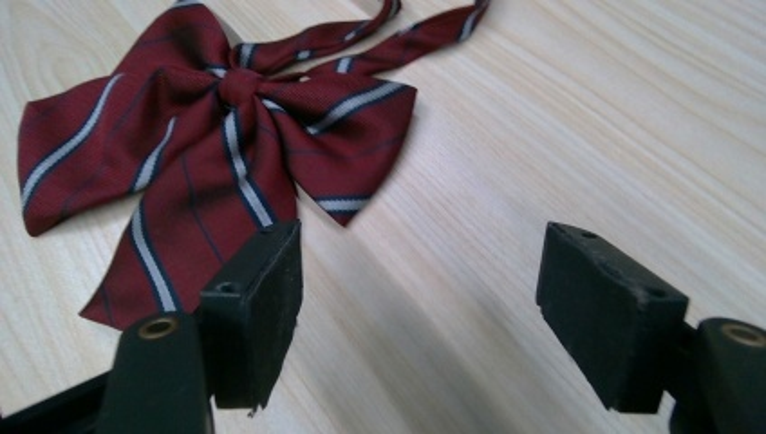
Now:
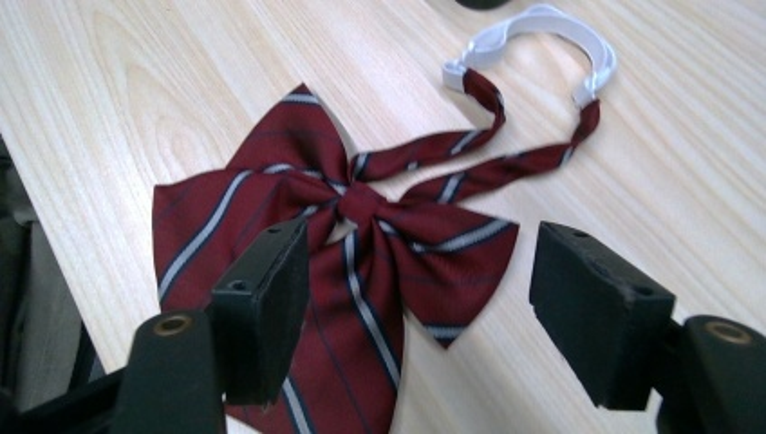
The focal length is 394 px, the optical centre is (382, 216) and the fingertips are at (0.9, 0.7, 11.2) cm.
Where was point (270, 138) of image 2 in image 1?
[153, 44]
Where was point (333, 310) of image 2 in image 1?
[212, 194]
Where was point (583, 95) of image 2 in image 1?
out of view
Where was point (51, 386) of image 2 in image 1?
out of view
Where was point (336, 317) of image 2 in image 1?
[216, 201]
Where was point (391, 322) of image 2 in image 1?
[278, 200]
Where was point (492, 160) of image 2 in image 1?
[387, 39]
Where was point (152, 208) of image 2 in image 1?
[21, 121]
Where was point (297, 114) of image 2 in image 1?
[180, 17]
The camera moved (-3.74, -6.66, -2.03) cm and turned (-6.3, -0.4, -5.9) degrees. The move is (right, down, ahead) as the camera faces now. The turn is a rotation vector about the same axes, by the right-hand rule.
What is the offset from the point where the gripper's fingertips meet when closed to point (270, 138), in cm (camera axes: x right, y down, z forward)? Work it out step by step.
Match in image 1: (153, 44)
Lens distortion: small
Corrected for the turn = (153, 44) rotated by (6.3, 0.4, 5.9) degrees = (165, -34)
Shift in y = -34 - 138 = -172 px
Pixels from centre = -34 - 216 = -250 px
Depth = (focal length * move down - pixels from centre * move ahead) / shift = (394 * (-6.66) - (-250) * (-2.03)) / (-172) = (-2624.04 - 507.5) / (-172) = -3131.54 / (-172) = 18.2 cm
Right of the camera = (x - centre x) * depth / focal length = (270 - 382) * 18.2 / 394 = -5.2 cm
Down from the camera = (y - centre y) * depth / focal length = (138 - 216) * 18.2 / 394 = -3.6 cm
From the fingertips = (right, down, depth) - fingertips = (-5.2, -3.6, 18.2) - (0.9, 0.7, 11.2) = (-6.1, -4.3, 7.0) cm
Is that point where the fingertips would close? no
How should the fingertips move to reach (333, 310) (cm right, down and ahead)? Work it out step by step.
Match in image 1: (212, 194)
Lens distortion: small
Corrected for the turn = (212, 194) rotated by (6.3, 0.4, 5.9) degrees = (218, 133)
Shift in y = 133 - 310 = -177 px
Pixels from centre = 133 - 216 = -83 px
Depth = (focal length * move down - pixels from centre * move ahead) / shift = (394 * (-6.66) - (-83) * (-2.03)) / (-177) = (-2624.04 - 168.49) / (-177) = -2792.53 / (-177) = 15.8 cm
Right of the camera = (x - centre x) * depth / focal length = (333 - 382) * 15.8 / 394 = -2.0 cm
Down from the camera = (y - centre y) * depth / focal length = (310 - 216) * 15.8 / 394 = 3.8 cm
From the fingertips = (right, down, depth) - fingertips = (-2.0, 3.8, 15.8) - (0.9, 0.7, 11.2) = (-2.9, 3.1, 4.6) cm
Is that point where the fingertips would close? no
